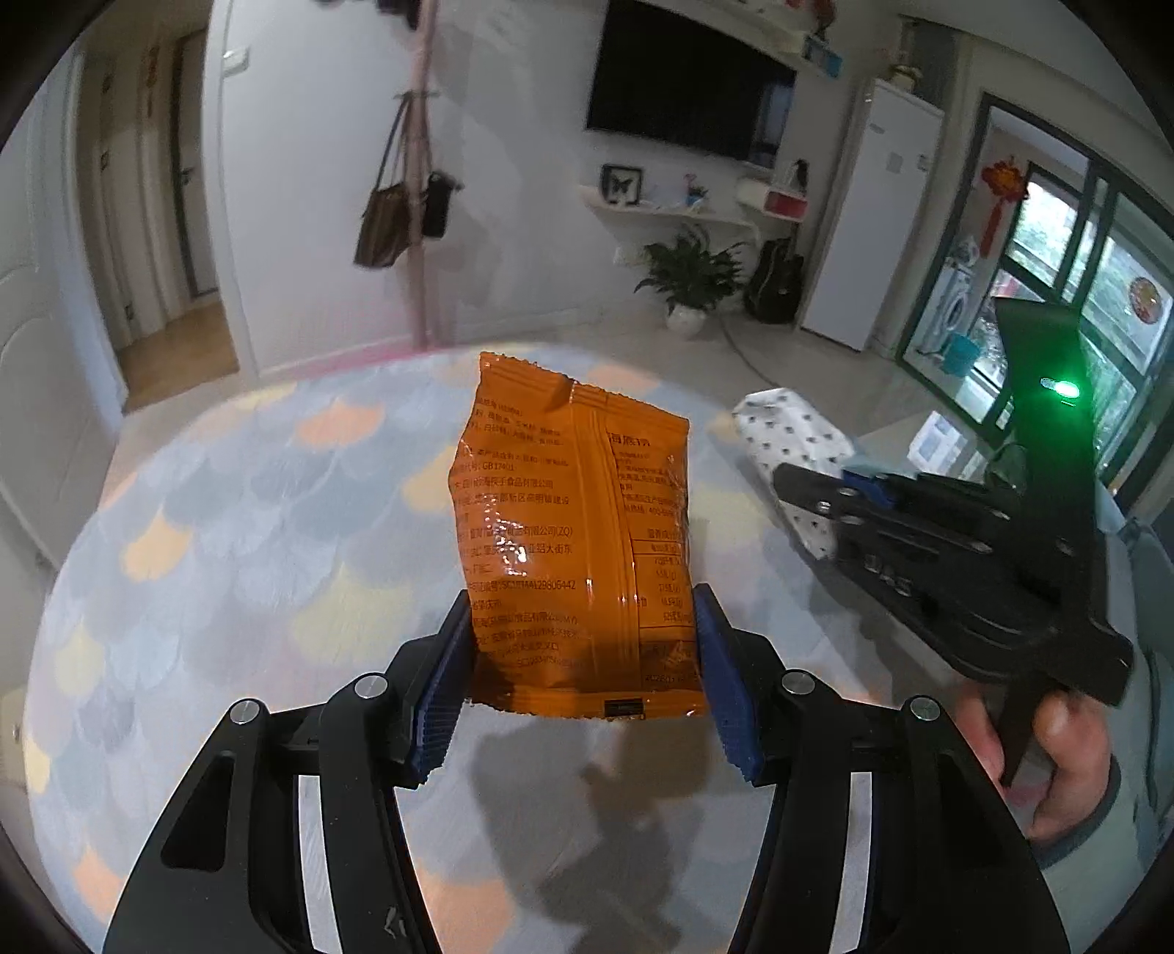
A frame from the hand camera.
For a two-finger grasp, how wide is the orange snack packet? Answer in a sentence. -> A gripper closing on the orange snack packet needs an opening of about 62 millimetres.
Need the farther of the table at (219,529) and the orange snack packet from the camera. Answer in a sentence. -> Of the table and the orange snack packet, the one with the larger depth is the table.
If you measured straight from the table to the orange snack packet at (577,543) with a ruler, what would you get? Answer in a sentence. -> The real-world distance between the table and the orange snack packet is approximately 216 millimetres.
